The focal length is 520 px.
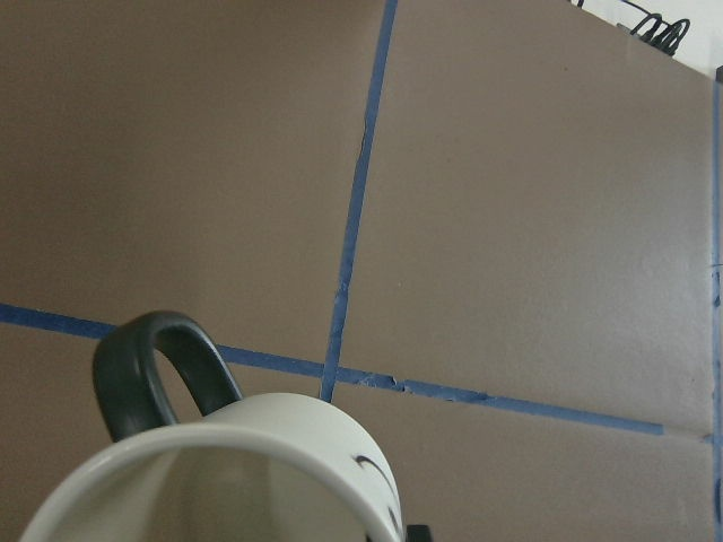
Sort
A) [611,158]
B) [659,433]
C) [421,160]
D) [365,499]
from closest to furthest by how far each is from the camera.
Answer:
1. [365,499]
2. [421,160]
3. [659,433]
4. [611,158]

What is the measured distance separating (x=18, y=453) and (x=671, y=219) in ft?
1.86

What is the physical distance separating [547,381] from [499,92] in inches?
9.85

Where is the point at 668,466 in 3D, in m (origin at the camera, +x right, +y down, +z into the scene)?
(0.272, 0.172, 0.464)

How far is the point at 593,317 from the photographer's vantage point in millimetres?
459

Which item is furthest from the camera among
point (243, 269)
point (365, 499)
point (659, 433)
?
point (659, 433)

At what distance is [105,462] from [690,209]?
583mm

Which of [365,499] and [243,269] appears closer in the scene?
[365,499]

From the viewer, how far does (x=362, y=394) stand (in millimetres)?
368

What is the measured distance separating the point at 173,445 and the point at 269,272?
254mm

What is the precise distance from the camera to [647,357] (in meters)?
0.47

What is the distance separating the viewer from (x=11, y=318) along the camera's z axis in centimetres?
29.6

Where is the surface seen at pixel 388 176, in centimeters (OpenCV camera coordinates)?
(2.0, -7.4, 40.2)

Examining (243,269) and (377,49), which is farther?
(377,49)

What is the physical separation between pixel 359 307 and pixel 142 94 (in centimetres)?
20.3

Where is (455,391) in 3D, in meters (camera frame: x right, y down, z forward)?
(0.071, 0.089, 0.396)

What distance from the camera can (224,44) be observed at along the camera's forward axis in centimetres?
36.9

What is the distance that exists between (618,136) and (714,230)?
0.15 metres

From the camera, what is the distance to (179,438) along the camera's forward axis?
0.344ft

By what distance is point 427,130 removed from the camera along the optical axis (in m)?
0.42

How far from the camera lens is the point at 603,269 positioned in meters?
0.47

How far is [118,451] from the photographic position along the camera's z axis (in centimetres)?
10.4

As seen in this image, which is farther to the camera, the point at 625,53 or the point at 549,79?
the point at 625,53
